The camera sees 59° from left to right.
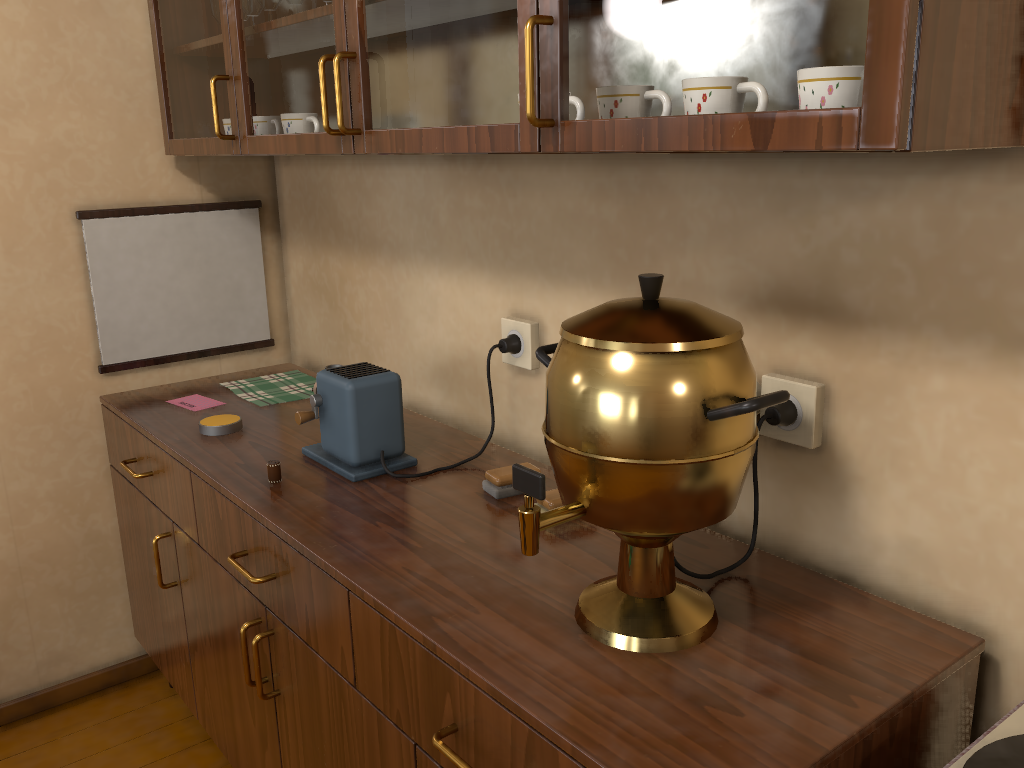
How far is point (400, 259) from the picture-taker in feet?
6.32

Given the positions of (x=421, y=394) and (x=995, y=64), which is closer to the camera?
(x=995, y=64)

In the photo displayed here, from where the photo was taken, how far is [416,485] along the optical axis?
151.6cm

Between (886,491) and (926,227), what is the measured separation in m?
0.32

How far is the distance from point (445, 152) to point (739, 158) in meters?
0.39

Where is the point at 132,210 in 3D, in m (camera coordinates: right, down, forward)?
(-0.884, -0.404, 2.124)

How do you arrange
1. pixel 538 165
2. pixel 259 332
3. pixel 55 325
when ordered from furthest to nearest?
1. pixel 259 332
2. pixel 55 325
3. pixel 538 165

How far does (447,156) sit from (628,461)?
984 millimetres

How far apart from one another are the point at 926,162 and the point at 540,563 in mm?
679

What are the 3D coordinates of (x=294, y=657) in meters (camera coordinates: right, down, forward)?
(-0.335, 0.422, 1.406)

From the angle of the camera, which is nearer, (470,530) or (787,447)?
(787,447)

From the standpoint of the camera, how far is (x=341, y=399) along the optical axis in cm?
153.2

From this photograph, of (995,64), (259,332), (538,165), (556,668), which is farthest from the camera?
(259,332)

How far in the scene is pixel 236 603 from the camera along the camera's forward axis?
5.199 feet

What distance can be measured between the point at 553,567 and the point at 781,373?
398mm

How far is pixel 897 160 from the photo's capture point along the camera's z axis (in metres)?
1.03

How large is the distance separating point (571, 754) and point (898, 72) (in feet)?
2.17

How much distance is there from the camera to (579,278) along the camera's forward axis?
1493 mm

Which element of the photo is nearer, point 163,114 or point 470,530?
point 470,530

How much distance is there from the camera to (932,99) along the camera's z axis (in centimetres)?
74.5

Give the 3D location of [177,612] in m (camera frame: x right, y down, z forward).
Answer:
(-0.700, 0.478, 1.907)

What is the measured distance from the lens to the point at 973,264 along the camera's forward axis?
988mm

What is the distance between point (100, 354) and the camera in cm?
215.1
